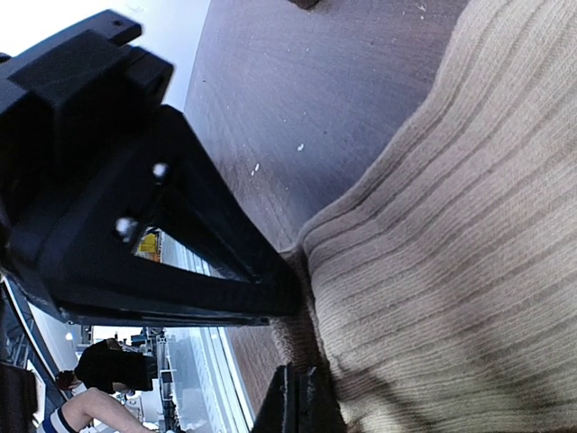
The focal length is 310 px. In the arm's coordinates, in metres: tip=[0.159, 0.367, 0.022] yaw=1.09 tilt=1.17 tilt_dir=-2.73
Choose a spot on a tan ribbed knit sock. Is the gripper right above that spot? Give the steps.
Tan ribbed knit sock: at (444, 261)
Where the gripper would land: (329, 372)
Gap right in the picture: about 0.049 m
Gap up in the picture: about 0.037 m
Picture right, in the arm's axes = (cos(yaw), sin(yaw)) = (cos(1.09), sin(1.09)) = (0.462, 0.887)
Picture up, in the arm's axes = (-sin(yaw), cos(yaw)) = (-0.887, 0.462)
Move = gap right * picture right + gap up * picture up = 0.049 * (0.462, 0.887) + 0.037 * (-0.887, 0.462) = (-0.010, 0.061) m
New position = tip + move = (0.159, 0.367) + (-0.010, 0.061) = (0.149, 0.428) m
Length of the move = sqrt((-0.010)^2 + 0.061^2) = 0.062 m
Lined up (within 0.02 m)? 0.062 >= 0.02, so no
